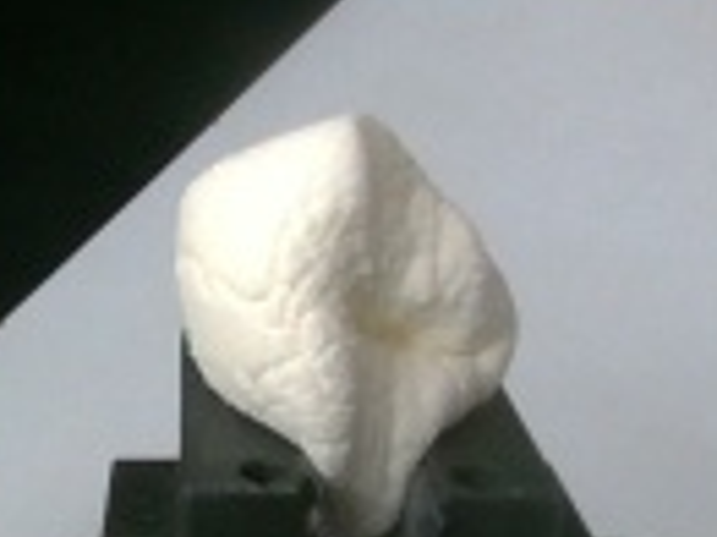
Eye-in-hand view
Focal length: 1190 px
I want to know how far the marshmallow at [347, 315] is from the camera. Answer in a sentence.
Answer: That's 3.5 inches.
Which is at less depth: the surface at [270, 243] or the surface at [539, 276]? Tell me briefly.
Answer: Closer: the surface at [270, 243]
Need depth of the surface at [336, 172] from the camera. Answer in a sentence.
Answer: The camera is 3.6 inches from the surface at [336, 172].
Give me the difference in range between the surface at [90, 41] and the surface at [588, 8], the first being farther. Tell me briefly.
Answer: by 26.1 inches
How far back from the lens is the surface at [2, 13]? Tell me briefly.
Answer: Maybe 41.5 inches.
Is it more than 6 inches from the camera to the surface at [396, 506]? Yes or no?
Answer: no
